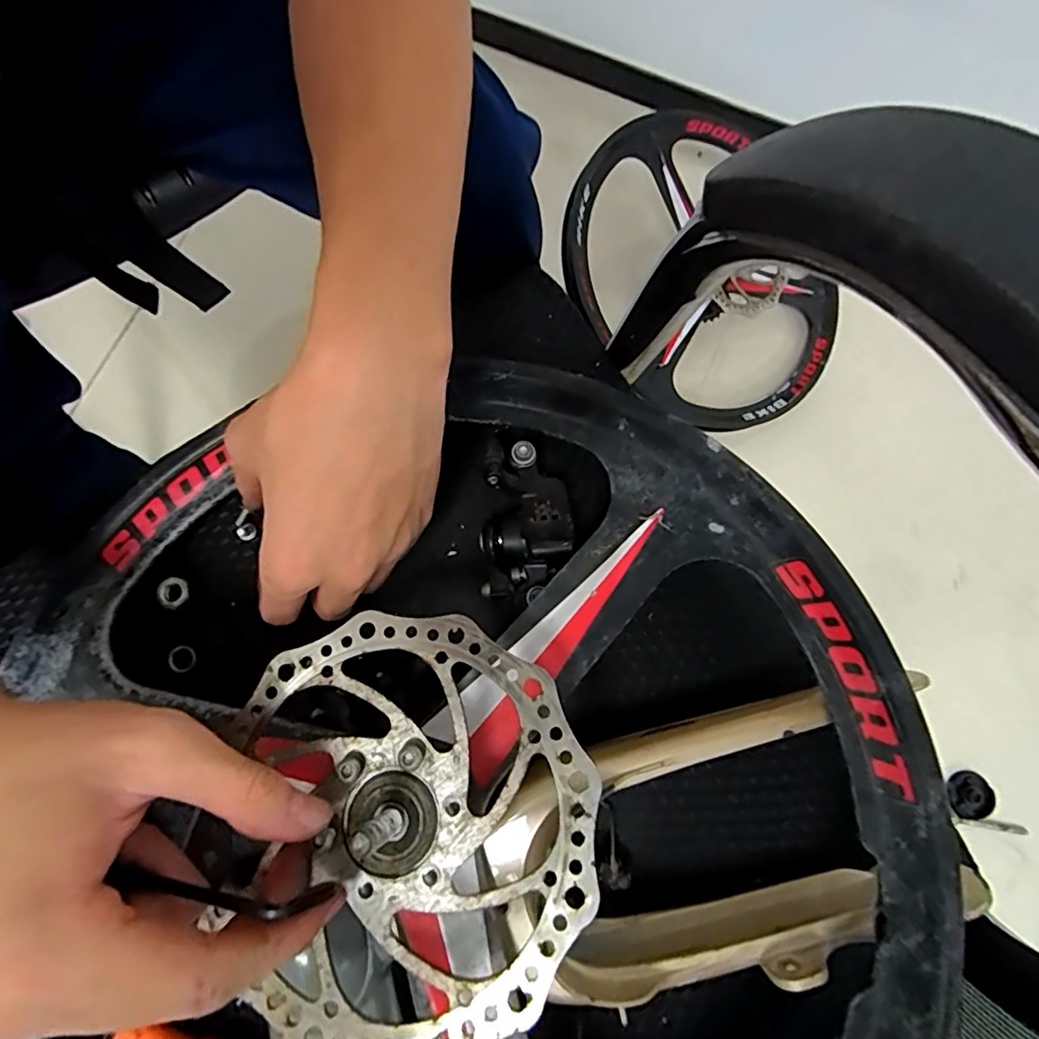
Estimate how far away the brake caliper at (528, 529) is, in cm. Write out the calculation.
Endpoints: (521, 439), (509, 599)
Actual size ~ 8.2 cm
Apparent size = sqrt((521 - 509)**2 + (599 - 439)**2) = 160 px
Focal length ~ 570 px
Depth = focal length * actual size / apparent size = 570 * 8.2 / 160 = 29.2 cm
